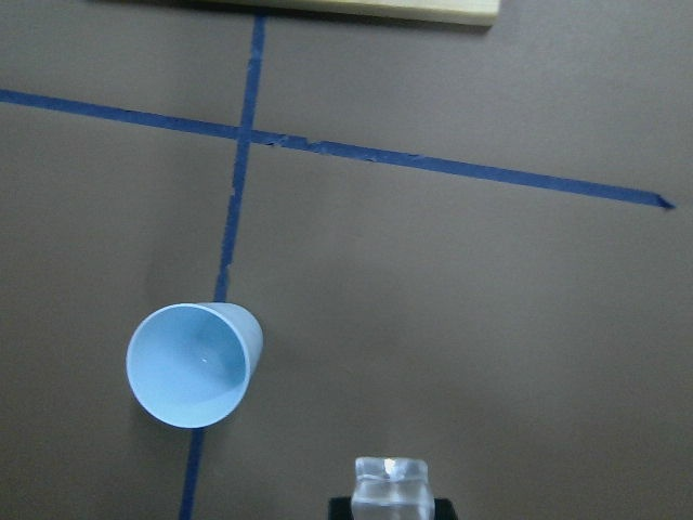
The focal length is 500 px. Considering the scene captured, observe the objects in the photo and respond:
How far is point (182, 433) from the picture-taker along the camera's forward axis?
1.289ft

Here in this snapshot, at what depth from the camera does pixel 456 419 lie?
0.377 metres

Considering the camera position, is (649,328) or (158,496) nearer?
(649,328)

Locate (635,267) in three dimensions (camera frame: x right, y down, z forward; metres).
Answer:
(0.209, 0.006, 0.363)

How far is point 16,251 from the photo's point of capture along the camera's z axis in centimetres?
39.8

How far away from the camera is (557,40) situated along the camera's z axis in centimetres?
36.2

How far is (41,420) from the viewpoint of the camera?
0.401 metres

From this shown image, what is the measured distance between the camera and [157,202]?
389 millimetres

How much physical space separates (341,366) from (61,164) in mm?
271

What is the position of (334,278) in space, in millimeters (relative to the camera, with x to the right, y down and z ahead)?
(-11, 16, 380)

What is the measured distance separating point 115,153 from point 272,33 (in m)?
0.153

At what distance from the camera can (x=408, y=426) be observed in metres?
0.380

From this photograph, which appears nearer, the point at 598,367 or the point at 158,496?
the point at 598,367

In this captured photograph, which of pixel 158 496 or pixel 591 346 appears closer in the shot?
pixel 591 346

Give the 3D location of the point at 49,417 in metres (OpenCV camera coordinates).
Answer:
(-0.240, 0.128, 0.401)

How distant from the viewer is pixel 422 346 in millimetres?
377

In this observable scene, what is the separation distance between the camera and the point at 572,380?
14.54 inches

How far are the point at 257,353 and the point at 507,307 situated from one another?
18.5 centimetres

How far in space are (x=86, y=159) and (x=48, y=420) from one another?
21.1 cm

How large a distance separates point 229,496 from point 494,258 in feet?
0.904

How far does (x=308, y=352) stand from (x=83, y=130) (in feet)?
0.808
